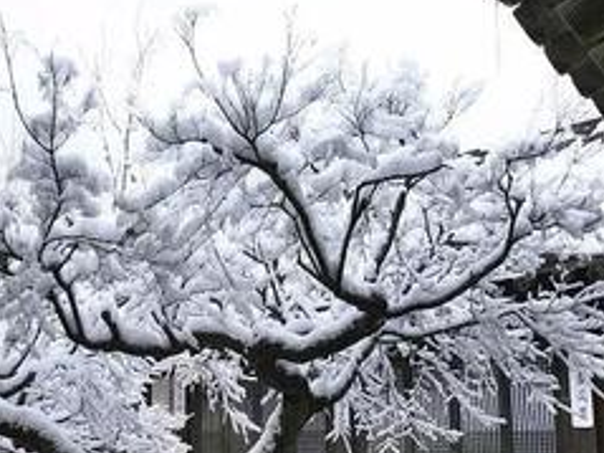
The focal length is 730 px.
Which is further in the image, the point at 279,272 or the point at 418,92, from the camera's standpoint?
the point at 279,272

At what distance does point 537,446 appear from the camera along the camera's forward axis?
11.1 meters

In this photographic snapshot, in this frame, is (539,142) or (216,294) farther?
(216,294)

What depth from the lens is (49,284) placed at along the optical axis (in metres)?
4.50

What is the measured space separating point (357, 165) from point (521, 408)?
816 centimetres

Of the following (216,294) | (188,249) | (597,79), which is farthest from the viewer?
(216,294)

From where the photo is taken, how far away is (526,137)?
4.80 m

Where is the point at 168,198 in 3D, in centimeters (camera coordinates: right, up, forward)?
(-85, 16, 451)

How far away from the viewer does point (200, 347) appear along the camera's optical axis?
5280 mm

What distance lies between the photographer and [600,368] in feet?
21.3

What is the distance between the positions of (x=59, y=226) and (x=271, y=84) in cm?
162

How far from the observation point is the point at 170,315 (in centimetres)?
522

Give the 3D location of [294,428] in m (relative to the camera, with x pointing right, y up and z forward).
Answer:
(-0.07, -1.56, 5.46)

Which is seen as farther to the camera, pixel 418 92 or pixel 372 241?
pixel 372 241

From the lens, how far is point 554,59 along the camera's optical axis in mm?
3761

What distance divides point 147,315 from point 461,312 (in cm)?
264

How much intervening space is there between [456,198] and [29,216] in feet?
9.87

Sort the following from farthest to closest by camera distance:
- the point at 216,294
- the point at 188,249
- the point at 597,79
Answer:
the point at 216,294, the point at 188,249, the point at 597,79

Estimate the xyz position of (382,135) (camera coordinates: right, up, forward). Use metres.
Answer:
(0.44, 0.50, 4.36)

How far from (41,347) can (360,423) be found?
3682 mm

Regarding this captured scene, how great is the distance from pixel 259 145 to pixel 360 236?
2092mm

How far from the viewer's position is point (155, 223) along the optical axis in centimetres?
451

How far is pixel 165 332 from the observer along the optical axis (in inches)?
205
